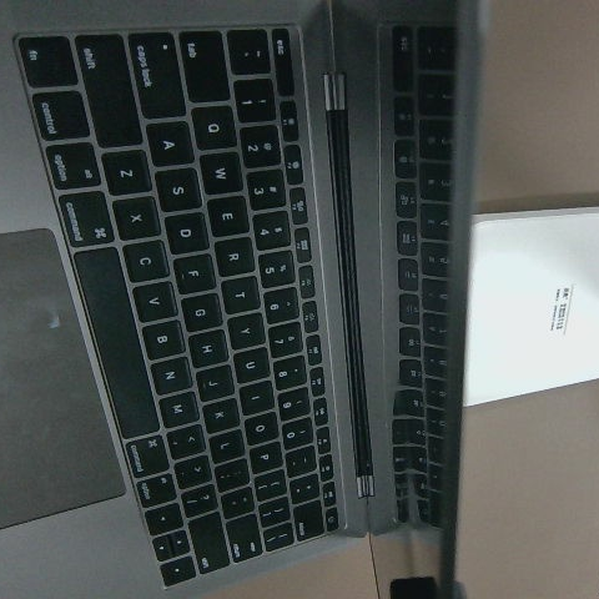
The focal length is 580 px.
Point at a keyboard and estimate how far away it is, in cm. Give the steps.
Location: (171, 131)
Edge pixels: (88, 312), (314, 260)
Size in pixels = √((314 − 88)² + (312 − 260)²) = 232 px
True size ≈ 10.3 cm
Distance from the camera = focal length × true size / size in pixels = 580 × 10.3 / 232 = 25.8 cm
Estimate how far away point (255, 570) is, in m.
0.342
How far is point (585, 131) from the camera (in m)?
0.343
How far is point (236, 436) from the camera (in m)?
0.303
